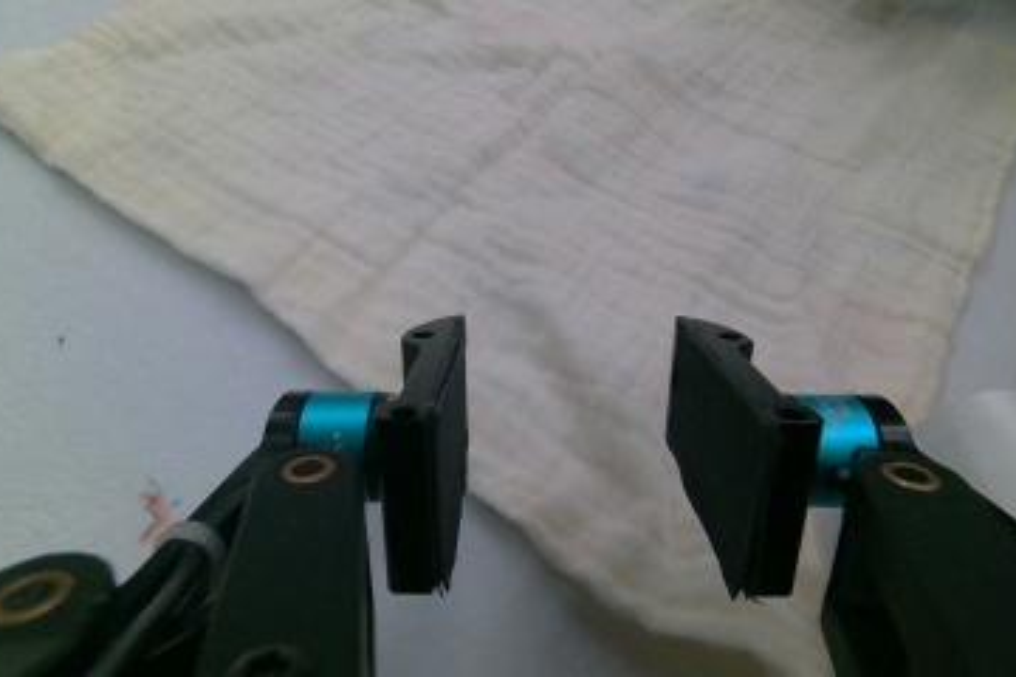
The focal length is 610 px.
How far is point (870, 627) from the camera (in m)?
0.067
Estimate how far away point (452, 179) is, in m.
0.191
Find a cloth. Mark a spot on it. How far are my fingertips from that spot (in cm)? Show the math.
Where the fingertips would meet: pixel (566, 373), depth ≈ 11.2 cm
Cloth: pixel (574, 170), depth ≈ 19.9 cm
Forward = object depth − fingertip depth = 19.9 − 11.2 = 8.7 cm
Right of the fingertips ≈ 1.1 cm
Down from the fingertips ≈ -6.1 cm
Straight-line distance = √(forward² + right² + down²) = √(8.7² + 1.1² + (-6.1)²) = 10.7 cm
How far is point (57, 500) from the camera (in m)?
0.121
